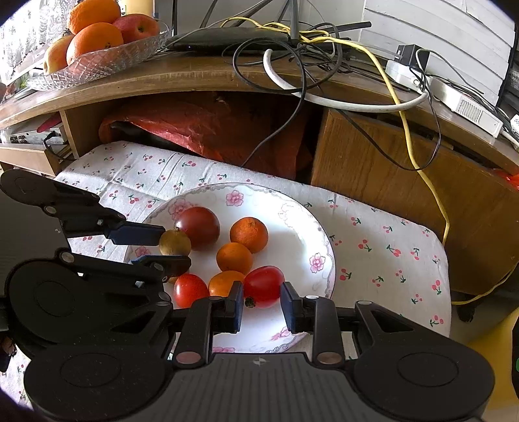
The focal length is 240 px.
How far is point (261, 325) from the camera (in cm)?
18.1
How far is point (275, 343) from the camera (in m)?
0.15
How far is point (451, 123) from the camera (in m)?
0.18
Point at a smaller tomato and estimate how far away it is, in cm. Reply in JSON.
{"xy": [189, 290], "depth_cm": 17.4}
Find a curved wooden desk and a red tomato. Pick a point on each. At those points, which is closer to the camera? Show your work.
Curved wooden desk: at (194, 74), depth: about 20.3 cm
Red tomato: at (263, 286), depth: about 15.6 cm
Compare the depths: 15.6 < 20.3
Answer: red tomato
